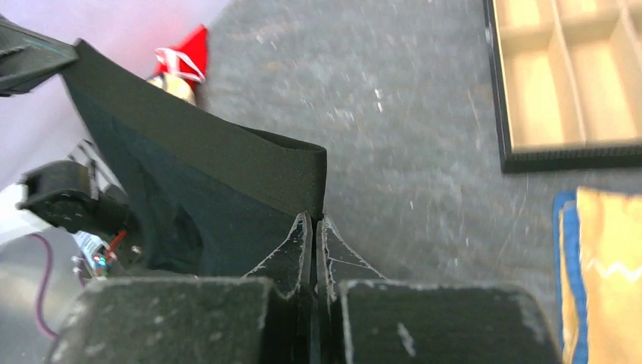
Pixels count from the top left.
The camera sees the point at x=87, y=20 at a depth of 0.64 m.
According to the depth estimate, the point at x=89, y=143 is 0.73 m from the camera.
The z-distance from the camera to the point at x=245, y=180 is 0.19 m.
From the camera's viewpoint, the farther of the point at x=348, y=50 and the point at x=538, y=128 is the point at x=348, y=50.
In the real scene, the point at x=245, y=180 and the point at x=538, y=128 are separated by 0.34 m, point to point.
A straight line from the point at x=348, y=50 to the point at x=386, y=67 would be 0.08 m long.
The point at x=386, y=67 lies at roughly 0.49 m from the camera.
